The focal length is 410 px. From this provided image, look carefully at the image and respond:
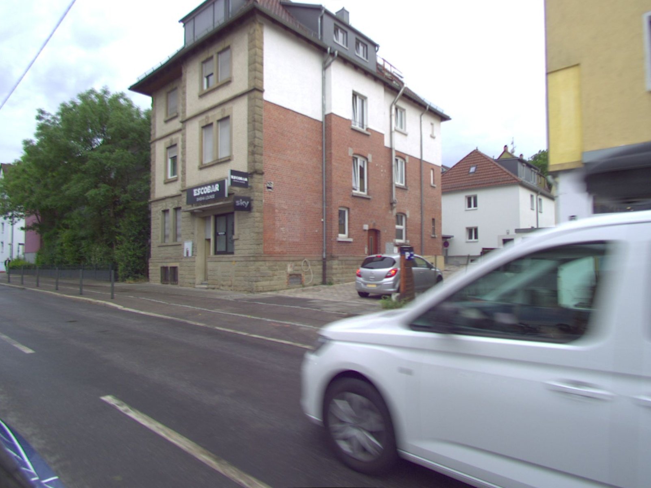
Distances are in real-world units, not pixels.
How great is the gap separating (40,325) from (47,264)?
103 feet

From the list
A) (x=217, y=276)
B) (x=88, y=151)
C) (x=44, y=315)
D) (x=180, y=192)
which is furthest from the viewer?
(x=88, y=151)

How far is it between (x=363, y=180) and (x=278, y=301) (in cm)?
1104

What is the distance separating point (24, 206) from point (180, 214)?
2071cm

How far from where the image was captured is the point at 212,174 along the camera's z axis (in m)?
17.8

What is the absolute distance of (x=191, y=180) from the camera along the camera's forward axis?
1899cm

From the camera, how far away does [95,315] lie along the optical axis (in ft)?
35.2

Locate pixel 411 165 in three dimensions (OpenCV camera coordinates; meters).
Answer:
(5.20, -4.62, 24.45)

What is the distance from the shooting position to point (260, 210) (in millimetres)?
15874

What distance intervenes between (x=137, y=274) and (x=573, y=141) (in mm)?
23083

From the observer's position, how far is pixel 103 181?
81.1 ft

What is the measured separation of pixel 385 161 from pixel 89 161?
1985 cm

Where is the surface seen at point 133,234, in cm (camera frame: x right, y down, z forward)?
(-1106, -55, 2376)

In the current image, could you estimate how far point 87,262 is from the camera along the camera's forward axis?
29.1 m

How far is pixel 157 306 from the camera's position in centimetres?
1221

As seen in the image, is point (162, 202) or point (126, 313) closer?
point (126, 313)

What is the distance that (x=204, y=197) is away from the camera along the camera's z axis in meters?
17.3

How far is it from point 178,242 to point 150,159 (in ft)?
22.8

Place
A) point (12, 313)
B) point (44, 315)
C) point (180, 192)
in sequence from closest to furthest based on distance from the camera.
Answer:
point (44, 315)
point (12, 313)
point (180, 192)

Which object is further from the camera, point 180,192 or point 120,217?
point 120,217

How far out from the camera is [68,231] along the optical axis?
3548 centimetres

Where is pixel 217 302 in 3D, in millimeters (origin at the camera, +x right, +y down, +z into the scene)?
(-3410, 1788, 12950)

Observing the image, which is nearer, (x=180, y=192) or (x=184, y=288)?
(x=184, y=288)
